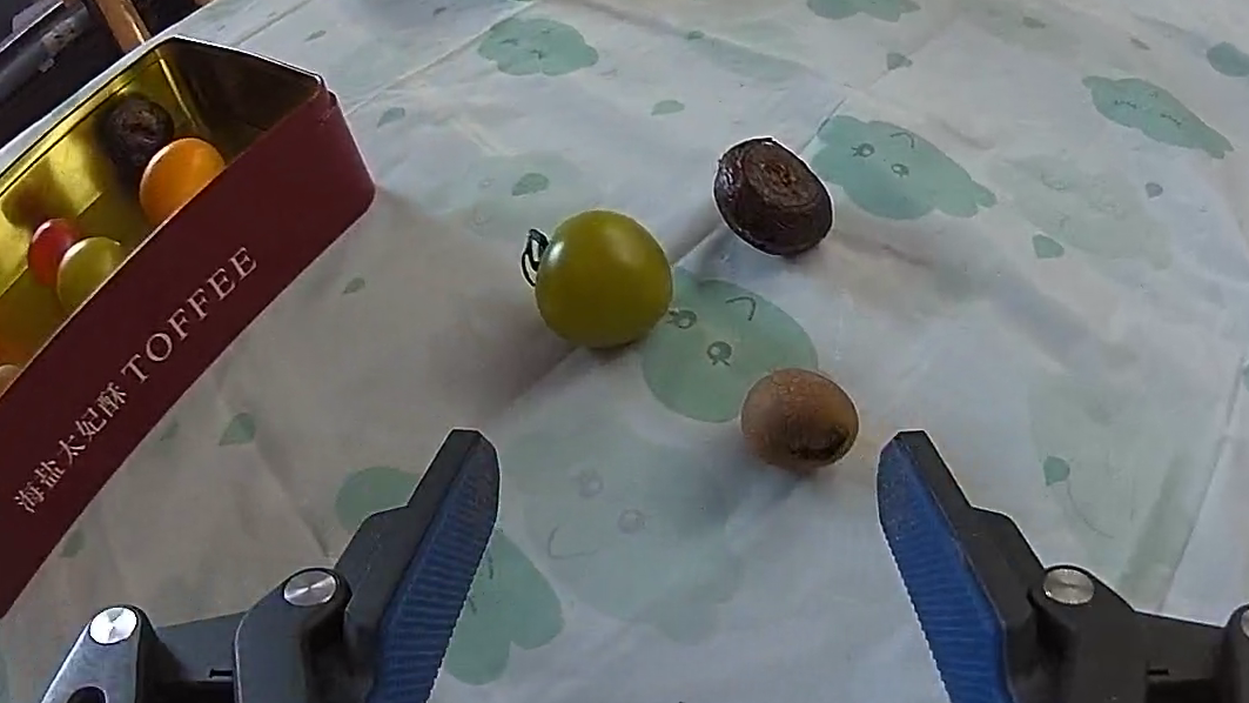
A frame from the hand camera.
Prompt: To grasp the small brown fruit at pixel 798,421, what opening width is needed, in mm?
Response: 27 millimetres

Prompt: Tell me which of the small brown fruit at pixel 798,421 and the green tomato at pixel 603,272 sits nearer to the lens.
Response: the small brown fruit

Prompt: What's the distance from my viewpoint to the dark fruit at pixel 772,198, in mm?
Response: 207 millimetres

